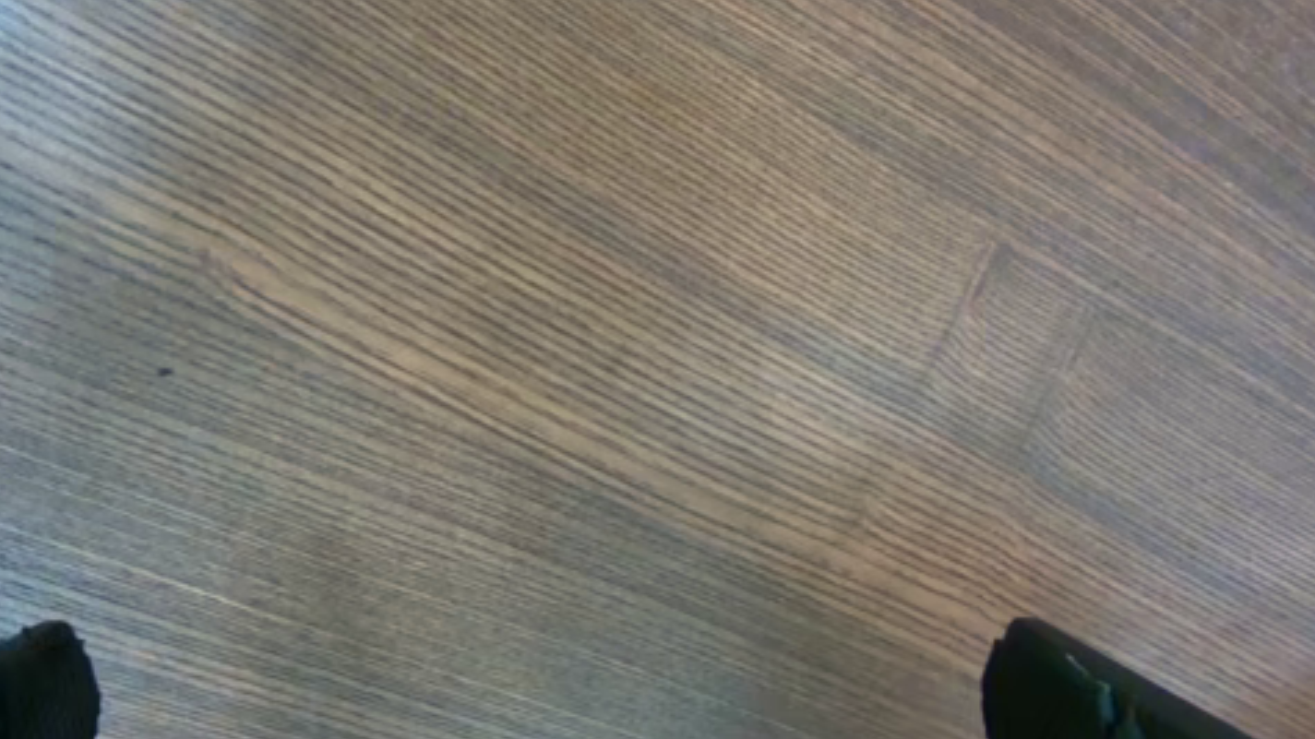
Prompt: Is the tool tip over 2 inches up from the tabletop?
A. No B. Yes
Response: B.

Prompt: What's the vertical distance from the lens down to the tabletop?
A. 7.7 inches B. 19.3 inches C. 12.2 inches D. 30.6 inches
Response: A.

